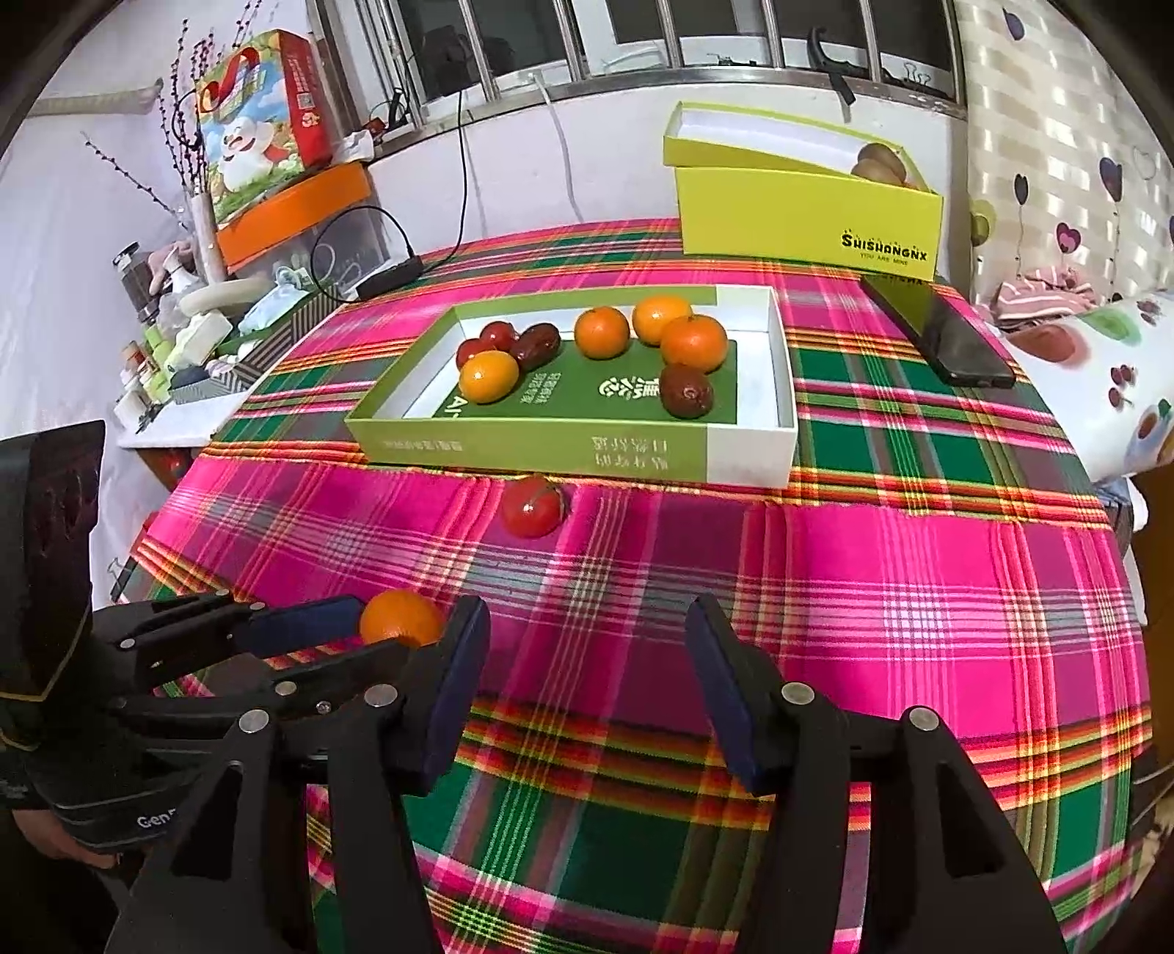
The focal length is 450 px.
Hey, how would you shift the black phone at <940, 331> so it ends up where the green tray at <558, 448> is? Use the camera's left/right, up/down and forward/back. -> Left by 27.8 centimeters; down by 10.0 centimeters; back by 3.3 centimeters.
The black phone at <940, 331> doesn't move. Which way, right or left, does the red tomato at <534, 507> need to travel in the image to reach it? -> Right.
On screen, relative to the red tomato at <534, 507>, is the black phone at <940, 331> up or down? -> Up.
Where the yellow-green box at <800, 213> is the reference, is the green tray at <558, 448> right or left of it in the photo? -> Left.
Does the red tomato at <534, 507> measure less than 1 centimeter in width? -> No.
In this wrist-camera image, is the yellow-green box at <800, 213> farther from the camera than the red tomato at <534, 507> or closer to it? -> Farther.
